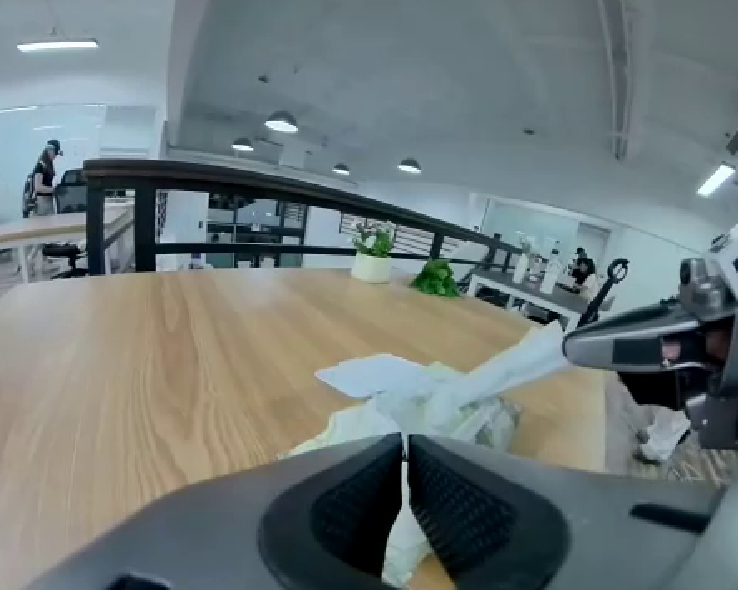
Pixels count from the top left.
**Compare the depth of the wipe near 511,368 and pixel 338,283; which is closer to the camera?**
It looks like the wipe near 511,368 is nearer.

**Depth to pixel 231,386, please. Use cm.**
I'd estimate 23.9 centimetres.

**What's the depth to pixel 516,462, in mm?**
Pixel 516,462 sits about 62 millimetres away.

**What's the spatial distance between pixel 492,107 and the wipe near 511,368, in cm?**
Looks like 507.8 centimetres.

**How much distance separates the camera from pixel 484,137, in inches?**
Looks like 175.7 inches.

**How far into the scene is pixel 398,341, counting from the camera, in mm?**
Depth: 404 millimetres.

